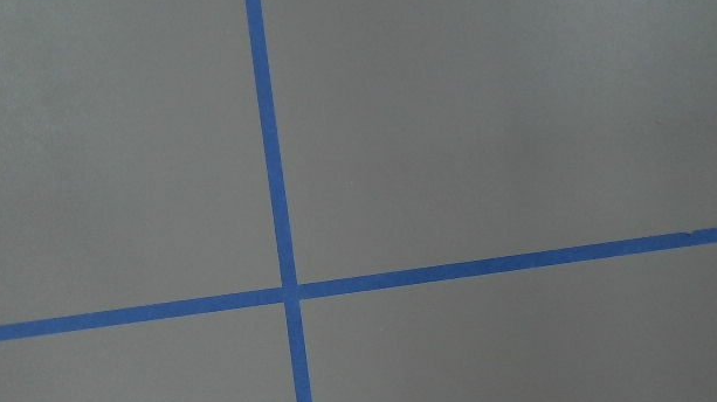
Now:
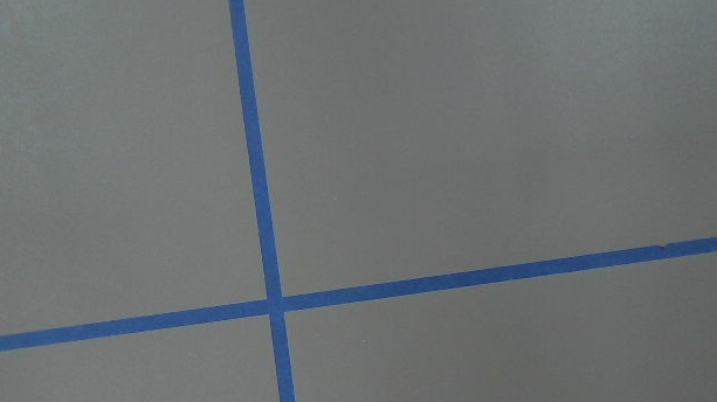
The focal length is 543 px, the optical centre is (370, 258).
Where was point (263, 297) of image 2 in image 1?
[278, 285]
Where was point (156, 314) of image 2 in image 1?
[168, 302]
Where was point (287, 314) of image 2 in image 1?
[302, 303]
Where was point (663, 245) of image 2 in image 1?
[690, 233]
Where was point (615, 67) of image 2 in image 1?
[642, 47]
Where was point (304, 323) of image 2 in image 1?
[320, 311]
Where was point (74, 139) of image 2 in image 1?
[82, 121]
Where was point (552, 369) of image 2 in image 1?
[575, 360]
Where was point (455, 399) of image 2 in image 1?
[475, 389]
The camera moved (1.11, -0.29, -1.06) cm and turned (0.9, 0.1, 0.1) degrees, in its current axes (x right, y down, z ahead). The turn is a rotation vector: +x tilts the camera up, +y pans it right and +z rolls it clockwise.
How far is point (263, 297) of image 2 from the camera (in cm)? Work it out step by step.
In image 1: (278, 285)
Lens distortion: small
Corrected for the turn = (278, 285) rotated by (-0.9, -0.1, -0.1) degrees = (277, 294)
Disparity in x = 277 - 263 = 14 px
Pixels from centre = 277 - 370 = -93 px
Depth = (focal length × move right - pixels from centre × move ahead) / disparity = (543 × 1.11 - (-93) × (-1.06)) / 14 = (602.73 - 98.58) / 14 = 504.15 / 14 = 36.0 cm
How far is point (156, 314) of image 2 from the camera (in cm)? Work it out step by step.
In image 1: (168, 302)
Lens distortion: small
Corrected for the turn = (168, 302) rotated by (-0.9, -0.1, -0.1) degrees = (167, 311)
Disparity in x = 167 - 156 = 11 px
Pixels from centre = 167 - 370 = -203 px
Depth = (focal length × move right - pixels from centre × move ahead) / disparity = (543 × 1.11 - (-203) × (-1.06)) / 11 = (602.73 - 215.18) / 11 = 387.55 / 11 = 35.2 cm
